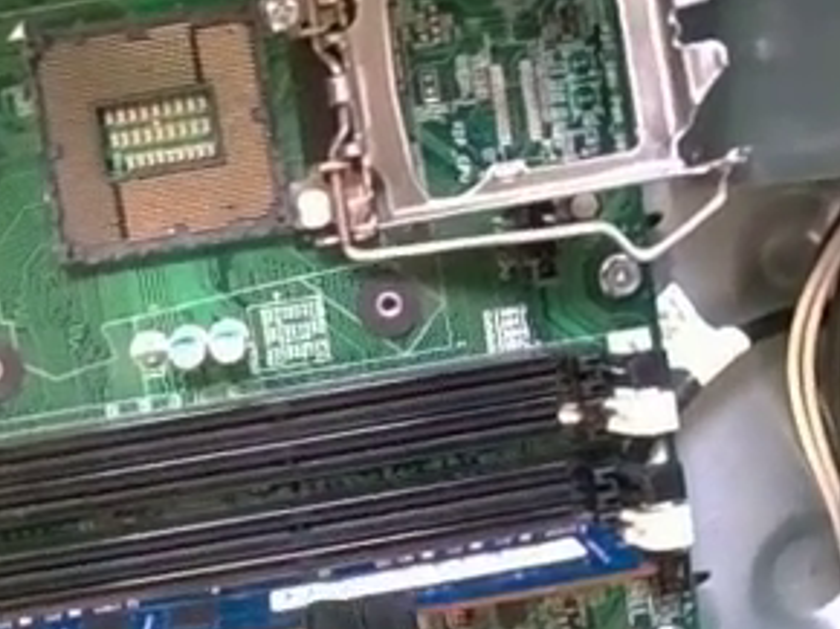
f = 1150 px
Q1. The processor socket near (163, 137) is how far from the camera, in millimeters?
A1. 209 mm

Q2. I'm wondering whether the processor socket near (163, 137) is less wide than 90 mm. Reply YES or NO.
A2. YES

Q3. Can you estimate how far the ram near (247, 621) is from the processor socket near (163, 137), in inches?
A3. 3 in

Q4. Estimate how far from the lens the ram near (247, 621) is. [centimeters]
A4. 19 cm

